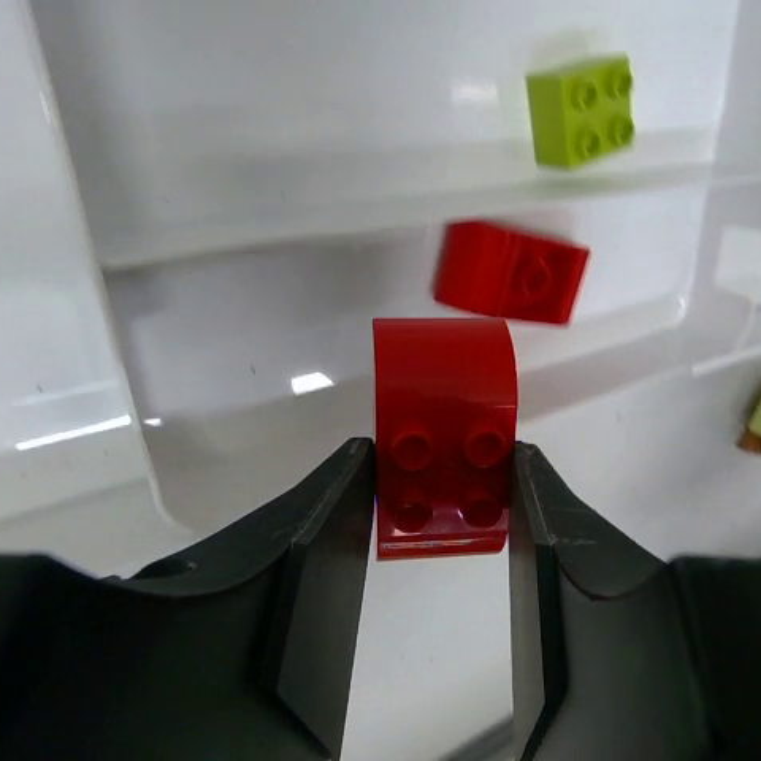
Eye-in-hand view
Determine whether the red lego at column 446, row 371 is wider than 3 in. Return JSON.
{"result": false}
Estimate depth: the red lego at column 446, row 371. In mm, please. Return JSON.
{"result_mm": 136}
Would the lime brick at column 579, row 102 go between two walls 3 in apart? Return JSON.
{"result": true}
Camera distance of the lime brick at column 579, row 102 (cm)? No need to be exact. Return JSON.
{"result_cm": 21}
